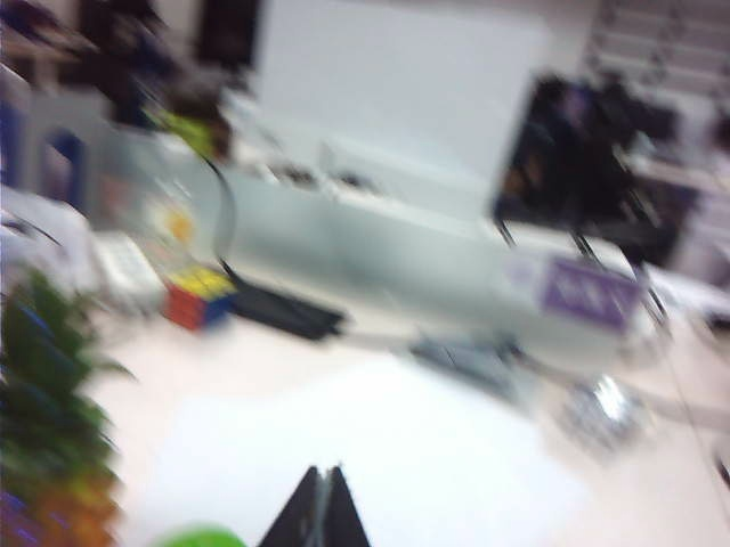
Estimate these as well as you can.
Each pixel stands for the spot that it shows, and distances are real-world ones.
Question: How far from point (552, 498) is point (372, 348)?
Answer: Somewhere around 28.6 cm.

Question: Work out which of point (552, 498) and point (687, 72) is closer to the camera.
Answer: Looks like point (552, 498).

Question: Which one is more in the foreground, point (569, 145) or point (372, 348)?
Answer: point (372, 348)

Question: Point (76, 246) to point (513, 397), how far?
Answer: I'd say 59.3 cm.

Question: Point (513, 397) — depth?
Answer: 64.0 cm from the camera.

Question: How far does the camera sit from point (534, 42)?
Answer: 71.7 cm from the camera.

